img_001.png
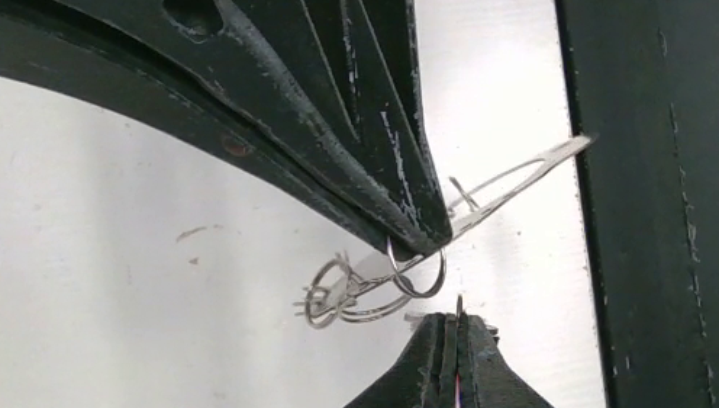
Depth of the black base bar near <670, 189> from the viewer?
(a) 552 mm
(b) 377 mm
(b) 377 mm
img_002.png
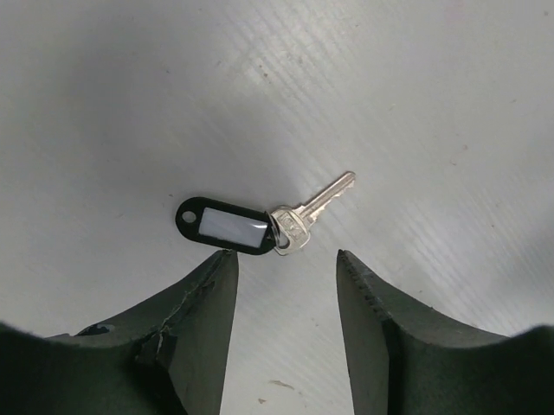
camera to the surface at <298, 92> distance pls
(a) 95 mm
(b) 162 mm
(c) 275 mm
(b) 162 mm
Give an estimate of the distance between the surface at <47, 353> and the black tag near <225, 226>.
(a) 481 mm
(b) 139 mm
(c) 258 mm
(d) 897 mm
(b) 139 mm
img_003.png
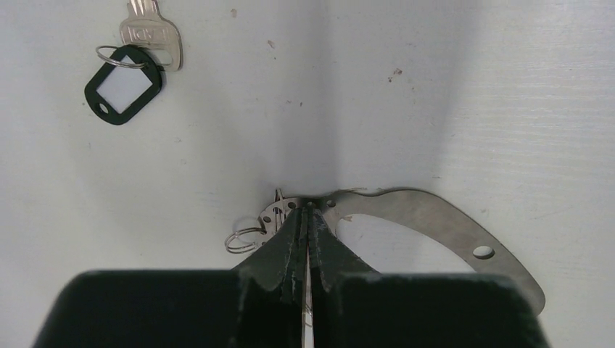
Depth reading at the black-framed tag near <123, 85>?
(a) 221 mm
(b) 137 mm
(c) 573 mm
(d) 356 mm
(b) 137 mm
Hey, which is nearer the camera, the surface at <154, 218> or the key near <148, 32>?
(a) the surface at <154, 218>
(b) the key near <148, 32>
(b) the key near <148, 32>
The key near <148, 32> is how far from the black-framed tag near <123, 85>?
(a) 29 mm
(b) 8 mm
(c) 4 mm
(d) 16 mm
(a) 29 mm
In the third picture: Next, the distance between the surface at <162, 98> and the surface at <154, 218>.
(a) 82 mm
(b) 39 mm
(a) 82 mm
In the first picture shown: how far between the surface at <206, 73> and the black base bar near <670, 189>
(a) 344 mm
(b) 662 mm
(a) 344 mm
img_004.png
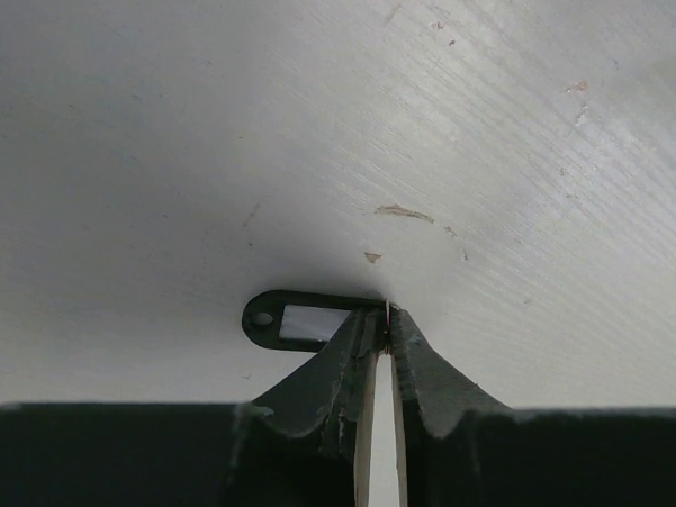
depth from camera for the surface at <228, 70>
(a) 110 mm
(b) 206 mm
(a) 110 mm
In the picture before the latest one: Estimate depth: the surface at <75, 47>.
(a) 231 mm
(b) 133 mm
(b) 133 mm
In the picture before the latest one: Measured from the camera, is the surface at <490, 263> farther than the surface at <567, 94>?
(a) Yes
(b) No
(a) Yes
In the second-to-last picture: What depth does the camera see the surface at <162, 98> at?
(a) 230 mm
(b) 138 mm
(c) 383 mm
(b) 138 mm
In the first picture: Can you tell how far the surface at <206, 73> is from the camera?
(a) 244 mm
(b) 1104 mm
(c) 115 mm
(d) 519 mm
(c) 115 mm
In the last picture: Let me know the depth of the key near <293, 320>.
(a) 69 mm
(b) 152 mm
(b) 152 mm
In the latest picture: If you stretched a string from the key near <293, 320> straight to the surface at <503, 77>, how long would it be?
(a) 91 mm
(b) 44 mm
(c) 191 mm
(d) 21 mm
(a) 91 mm
